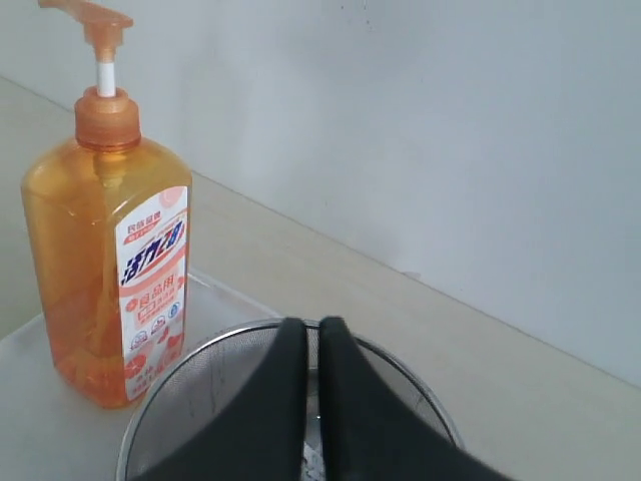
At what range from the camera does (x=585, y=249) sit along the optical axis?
1.571 ft

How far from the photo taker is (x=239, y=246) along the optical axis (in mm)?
594

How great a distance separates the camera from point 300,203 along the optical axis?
0.629 meters

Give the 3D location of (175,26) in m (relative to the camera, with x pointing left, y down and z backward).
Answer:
(0.174, -0.233, -0.607)

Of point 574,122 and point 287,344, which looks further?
point 574,122

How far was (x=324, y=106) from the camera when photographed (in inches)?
21.74

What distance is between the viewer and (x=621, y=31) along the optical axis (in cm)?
39.1

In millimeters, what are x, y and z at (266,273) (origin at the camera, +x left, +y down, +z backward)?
(59, 63, -562)

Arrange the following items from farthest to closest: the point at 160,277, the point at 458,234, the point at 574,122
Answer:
the point at 458,234 > the point at 574,122 > the point at 160,277

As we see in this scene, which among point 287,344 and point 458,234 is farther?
point 458,234

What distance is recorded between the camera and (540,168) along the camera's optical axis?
18.38 inches

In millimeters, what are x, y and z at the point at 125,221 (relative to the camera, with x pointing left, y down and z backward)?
(112, 2, -287)

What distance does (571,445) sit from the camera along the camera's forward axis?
17.56 inches

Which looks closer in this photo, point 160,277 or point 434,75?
point 160,277

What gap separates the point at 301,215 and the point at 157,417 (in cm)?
34.0

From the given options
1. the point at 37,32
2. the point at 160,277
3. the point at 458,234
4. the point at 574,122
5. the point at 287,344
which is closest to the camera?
the point at 287,344

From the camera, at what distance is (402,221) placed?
1.859ft

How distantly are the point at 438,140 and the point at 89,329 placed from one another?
35.8cm

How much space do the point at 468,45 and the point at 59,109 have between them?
0.652m

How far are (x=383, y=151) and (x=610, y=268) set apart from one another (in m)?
0.248

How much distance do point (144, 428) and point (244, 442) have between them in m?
0.295

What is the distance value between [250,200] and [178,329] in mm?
295

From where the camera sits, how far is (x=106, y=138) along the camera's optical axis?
278mm
